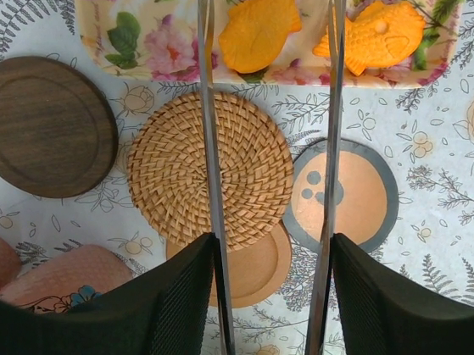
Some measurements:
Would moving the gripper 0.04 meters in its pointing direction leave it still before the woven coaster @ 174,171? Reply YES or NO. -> YES
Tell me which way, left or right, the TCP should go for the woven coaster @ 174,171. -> Left
